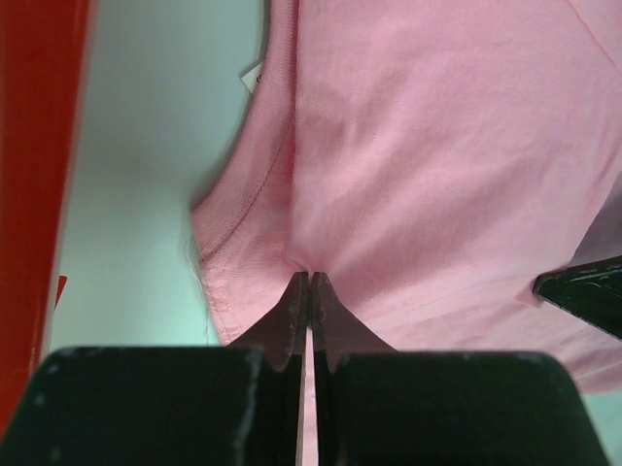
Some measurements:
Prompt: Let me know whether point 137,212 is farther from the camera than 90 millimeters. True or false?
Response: true

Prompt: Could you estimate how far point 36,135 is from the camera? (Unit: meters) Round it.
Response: ~0.06 meters

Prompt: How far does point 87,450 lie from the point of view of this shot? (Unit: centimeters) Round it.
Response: ~3 centimeters

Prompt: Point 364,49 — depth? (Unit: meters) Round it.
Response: ~0.14 meters

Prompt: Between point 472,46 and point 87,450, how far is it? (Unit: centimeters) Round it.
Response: ~17 centimeters

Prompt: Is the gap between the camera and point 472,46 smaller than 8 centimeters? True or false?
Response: false

